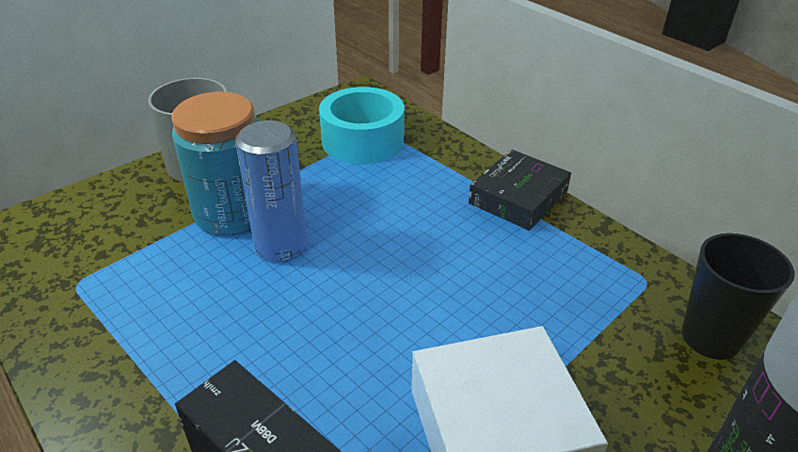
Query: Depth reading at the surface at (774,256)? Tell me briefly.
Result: Maybe 53.2 centimeters.
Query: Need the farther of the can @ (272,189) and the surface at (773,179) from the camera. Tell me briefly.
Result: It would be the surface at (773,179).
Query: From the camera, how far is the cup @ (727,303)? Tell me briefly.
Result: Its depth is about 51.2 centimeters.
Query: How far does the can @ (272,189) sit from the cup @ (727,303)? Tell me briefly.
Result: The distance is about 39.0 centimeters.
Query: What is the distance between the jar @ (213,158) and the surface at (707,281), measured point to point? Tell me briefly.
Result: Somewhere around 44.1 centimeters.
